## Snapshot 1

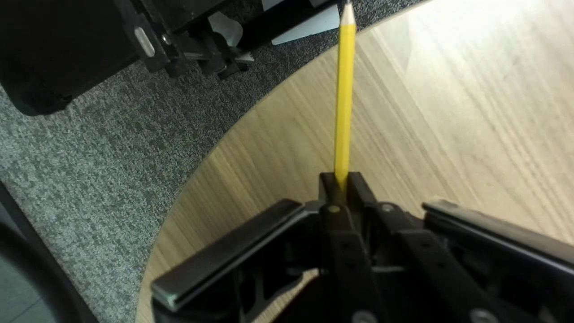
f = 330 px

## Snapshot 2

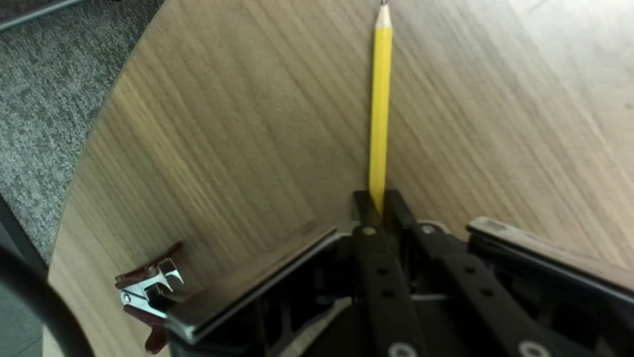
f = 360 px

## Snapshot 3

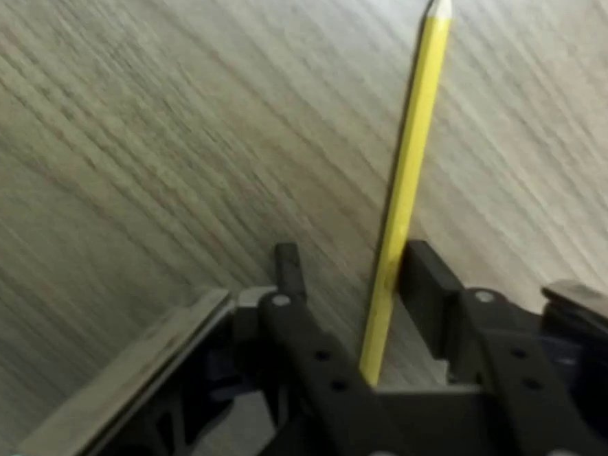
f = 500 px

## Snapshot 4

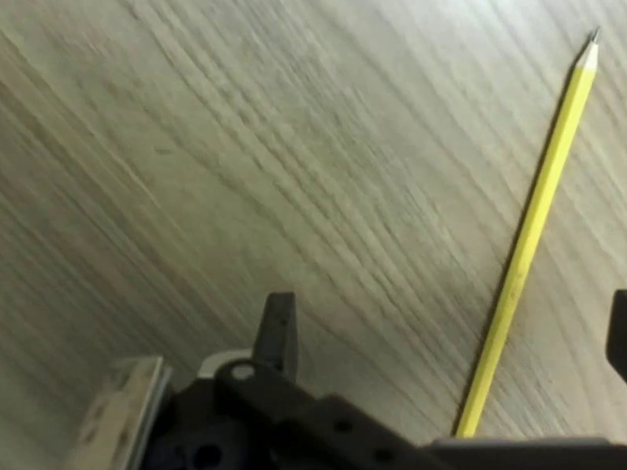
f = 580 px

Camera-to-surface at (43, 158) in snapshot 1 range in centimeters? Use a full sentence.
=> The surface at (43, 158) in snapshot 1 sits 121.4 cm from the camera.
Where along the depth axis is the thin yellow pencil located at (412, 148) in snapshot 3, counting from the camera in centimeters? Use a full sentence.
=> From the lens, the thin yellow pencil located at (412, 148) in snapshot 3 is about 15.6 cm away.
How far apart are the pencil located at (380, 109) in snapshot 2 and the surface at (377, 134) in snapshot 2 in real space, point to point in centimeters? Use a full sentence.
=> The vector from the pencil located at (380, 109) in snapshot 2 to the surface at (377, 134) in snapshot 2 has a length of 1.1 cm.
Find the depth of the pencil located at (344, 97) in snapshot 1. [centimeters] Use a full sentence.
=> Measured from the camera, the pencil located at (344, 97) in snapshot 1 is 15.2 cm away.
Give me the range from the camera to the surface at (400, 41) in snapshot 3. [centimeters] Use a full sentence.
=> Relative to the camera, the surface at (400, 41) in snapshot 3 sits at a depth of 15.1 cm.
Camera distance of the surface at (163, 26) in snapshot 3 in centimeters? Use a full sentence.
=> The surface at (163, 26) in snapshot 3 lies at roughly 14.6 cm from the camera.
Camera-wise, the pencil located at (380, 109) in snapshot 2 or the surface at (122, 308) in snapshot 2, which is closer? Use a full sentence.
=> Looking at the pencil located at (380, 109) in snapshot 2 and the surface at (122, 308) in snapshot 2, what sits nearer the lens is the pencil located at (380, 109) in snapshot 2.
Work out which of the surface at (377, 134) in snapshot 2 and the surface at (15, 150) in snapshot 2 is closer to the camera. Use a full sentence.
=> Between the surface at (15, 150) in snapshot 2 and the surface at (377, 134) in snapshot 2, the nearer to the camera turns out to be the surface at (377, 134) in snapshot 2.
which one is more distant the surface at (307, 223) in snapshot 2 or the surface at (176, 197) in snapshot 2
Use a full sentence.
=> Looking at the surface at (307, 223) in snapshot 2 and the surface at (176, 197) in snapshot 2, the one further back is the surface at (176, 197) in snapshot 2.
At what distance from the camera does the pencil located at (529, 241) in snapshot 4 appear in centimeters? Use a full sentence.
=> The pencil located at (529, 241) in snapshot 4 appears at a camera distance of 20.5 cm.
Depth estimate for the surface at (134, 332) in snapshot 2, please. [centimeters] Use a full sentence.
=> The depth of the surface at (134, 332) in snapshot 2 is 23.9 cm.
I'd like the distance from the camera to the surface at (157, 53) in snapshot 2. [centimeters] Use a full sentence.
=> The depth of the surface at (157, 53) in snapshot 2 is 18.7 cm.
